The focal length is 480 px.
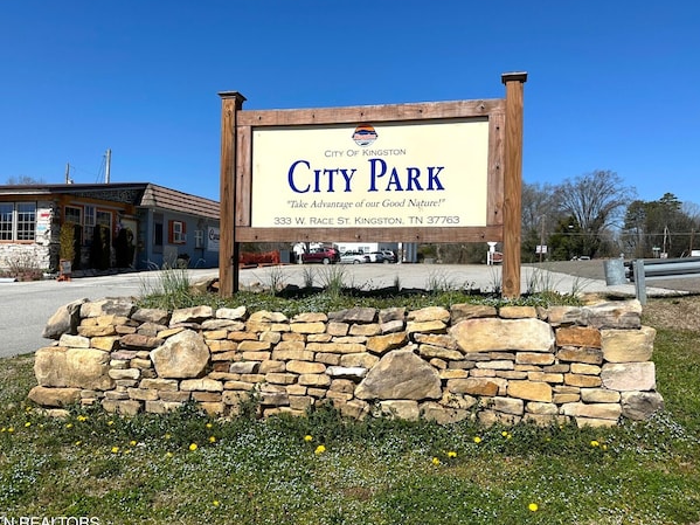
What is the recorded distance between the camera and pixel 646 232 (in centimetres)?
5554

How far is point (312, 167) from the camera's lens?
16.1 feet

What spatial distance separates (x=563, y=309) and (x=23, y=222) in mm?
21356

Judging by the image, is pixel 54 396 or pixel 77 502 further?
pixel 54 396

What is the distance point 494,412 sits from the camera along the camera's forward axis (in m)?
3.82

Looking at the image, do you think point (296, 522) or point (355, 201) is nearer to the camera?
point (296, 522)

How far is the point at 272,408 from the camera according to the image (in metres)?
4.07

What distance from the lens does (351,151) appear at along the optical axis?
15.9 feet

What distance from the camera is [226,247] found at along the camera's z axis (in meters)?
5.05

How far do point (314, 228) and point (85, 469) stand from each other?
2786 millimetres

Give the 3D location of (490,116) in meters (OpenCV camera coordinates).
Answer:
(1.34, -1.40, 4.57)

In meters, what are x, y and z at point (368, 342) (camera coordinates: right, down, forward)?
(0.16, 0.67, 4.01)

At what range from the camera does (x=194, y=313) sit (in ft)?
14.1

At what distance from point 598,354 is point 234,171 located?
12.5ft

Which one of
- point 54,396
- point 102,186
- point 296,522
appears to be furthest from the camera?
point 102,186

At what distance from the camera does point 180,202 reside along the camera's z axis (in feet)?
80.9

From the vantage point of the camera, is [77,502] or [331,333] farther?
[331,333]

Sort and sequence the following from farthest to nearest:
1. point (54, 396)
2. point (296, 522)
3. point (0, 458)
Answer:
1. point (54, 396)
2. point (0, 458)
3. point (296, 522)

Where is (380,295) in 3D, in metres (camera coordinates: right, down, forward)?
(0.33, 0.35, 5.13)

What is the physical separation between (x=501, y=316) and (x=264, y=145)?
293 centimetres

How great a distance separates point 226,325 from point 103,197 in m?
19.2

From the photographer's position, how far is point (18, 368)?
19.1ft

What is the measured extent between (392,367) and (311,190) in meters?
2.03
